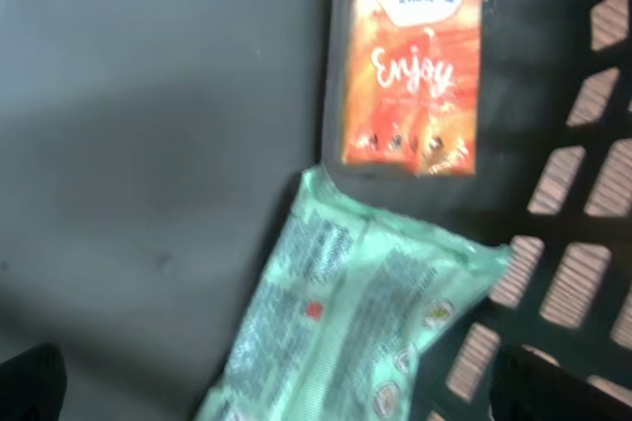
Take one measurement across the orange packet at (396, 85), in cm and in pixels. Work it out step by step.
Physical size ≈ 4.6 cm
Opposite edges: (346, 83), (478, 89)
Size in the image = √((478 - 346)² + (89 - 83)²) = 132 px
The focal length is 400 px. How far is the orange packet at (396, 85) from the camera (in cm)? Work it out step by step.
Distance = focal length × physical size / size in the image = 400 × 4.6 / 132 = 13.9 cm
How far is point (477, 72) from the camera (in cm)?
13.7
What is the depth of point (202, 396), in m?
0.160
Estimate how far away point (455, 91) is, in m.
0.137
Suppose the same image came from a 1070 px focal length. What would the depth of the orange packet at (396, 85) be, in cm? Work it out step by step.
Distance = focal length × physical size / size in the image = 1070 × 4.6 / 132 = 37.3 cm
